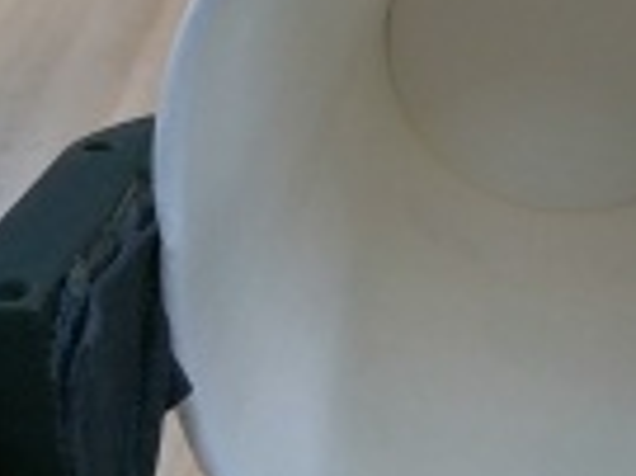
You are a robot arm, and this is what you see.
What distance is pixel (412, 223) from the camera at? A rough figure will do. 14 cm
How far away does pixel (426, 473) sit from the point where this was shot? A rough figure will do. 10 cm
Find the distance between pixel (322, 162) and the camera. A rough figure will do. 12 cm
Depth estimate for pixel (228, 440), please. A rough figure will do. 9 cm
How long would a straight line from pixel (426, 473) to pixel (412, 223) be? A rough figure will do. 5 cm
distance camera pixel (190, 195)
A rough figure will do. 9 cm
